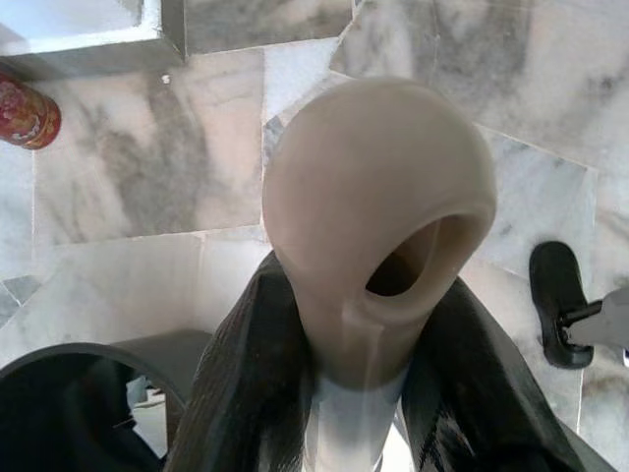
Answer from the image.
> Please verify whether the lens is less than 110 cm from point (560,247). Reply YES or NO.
YES.
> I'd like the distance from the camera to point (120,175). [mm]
About 711 mm.
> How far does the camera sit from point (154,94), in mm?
About 712 mm.
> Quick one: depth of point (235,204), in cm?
About 68.4 cm.
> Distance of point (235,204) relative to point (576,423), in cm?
About 64.7 cm.
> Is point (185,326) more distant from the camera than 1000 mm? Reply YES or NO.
NO.
